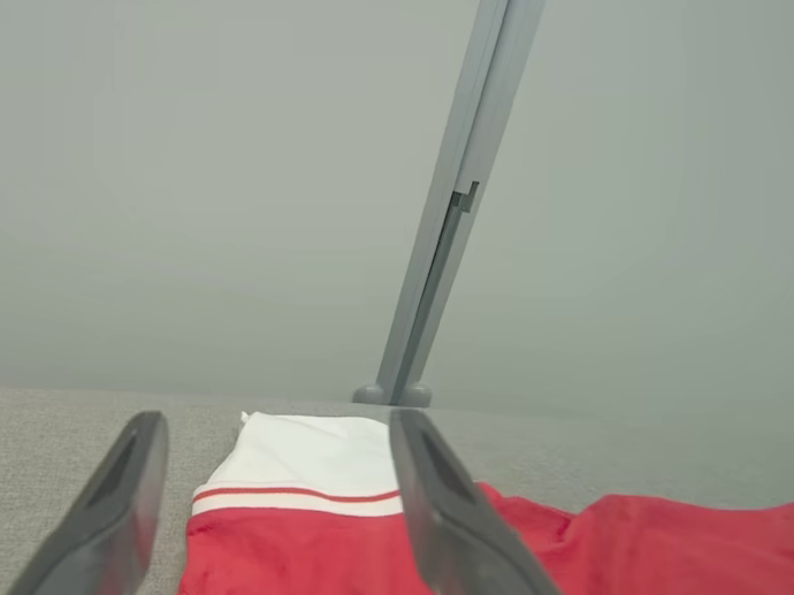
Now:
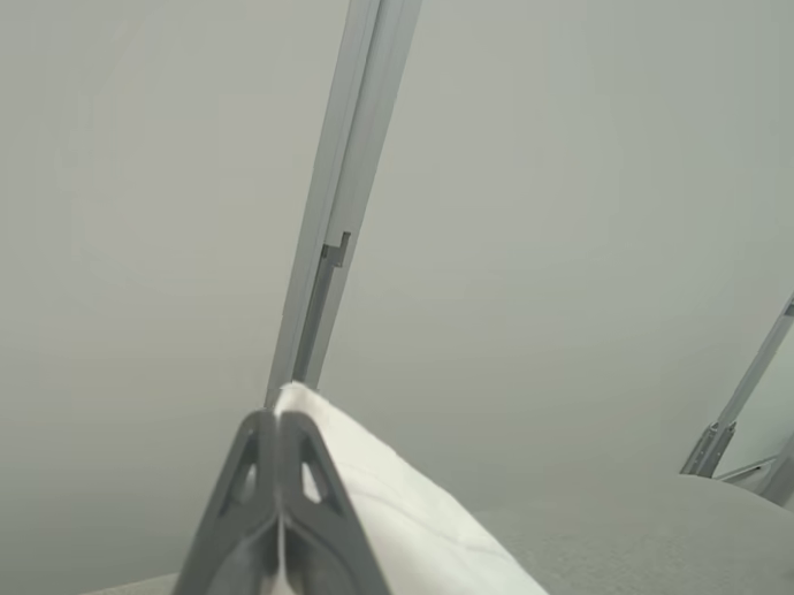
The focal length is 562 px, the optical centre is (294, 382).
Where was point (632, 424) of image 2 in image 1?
[791, 415]
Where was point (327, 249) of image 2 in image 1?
[456, 195]
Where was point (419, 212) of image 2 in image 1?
[545, 170]
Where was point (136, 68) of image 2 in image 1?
[311, 50]
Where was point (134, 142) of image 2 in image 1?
[305, 105]
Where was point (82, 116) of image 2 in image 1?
[271, 87]
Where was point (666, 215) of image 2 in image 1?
out of view
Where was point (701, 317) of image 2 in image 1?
out of view
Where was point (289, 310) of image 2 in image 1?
[419, 249]
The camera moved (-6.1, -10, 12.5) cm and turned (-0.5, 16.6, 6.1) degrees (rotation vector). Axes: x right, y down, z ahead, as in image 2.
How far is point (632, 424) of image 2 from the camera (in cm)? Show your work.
Match in image 1: (791, 415)
Lens distortion: too large to triangulate
Estimated depth ≈ 97.6 cm
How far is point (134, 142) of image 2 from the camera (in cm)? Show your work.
Match in image 1: (305, 105)
Lens distortion: small
Corrected for the turn = (305, 105) rotated by (0.5, -16.6, -6.1) degrees = (106, 95)
Parallax in y = 95 - 142 = -47 px
Pixels from centre = 95 - 382 = -287 px
Depth = (focal length × move down - pixels from centre × move ahead) / parallax = (562 × (-10) - (-287) × 12.5) / (-47) = (-5620 - (-3587.5)) / (-47) = -2032.5 / (-47) = 43.2 cm
